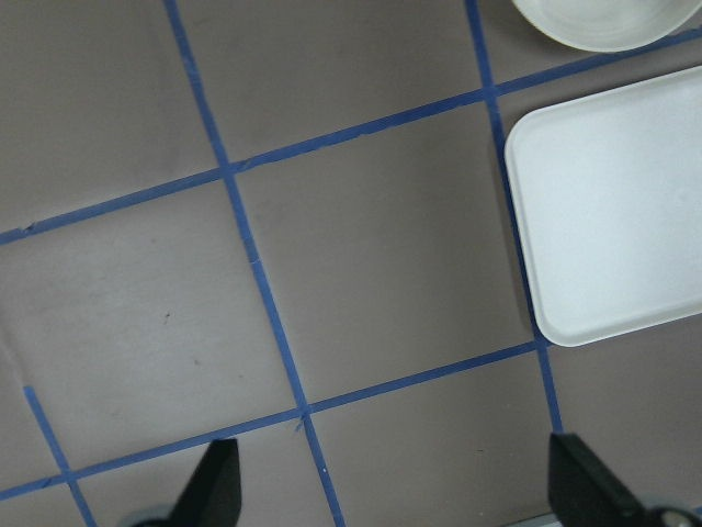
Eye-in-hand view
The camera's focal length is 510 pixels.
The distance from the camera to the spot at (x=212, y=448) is 13.9cm.
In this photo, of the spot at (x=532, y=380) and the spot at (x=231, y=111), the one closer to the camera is the spot at (x=231, y=111).
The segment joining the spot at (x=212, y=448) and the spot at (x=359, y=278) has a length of 33.0cm.
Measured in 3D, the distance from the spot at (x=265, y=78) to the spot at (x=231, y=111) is 3.9cm.
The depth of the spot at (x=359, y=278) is 46.4cm.
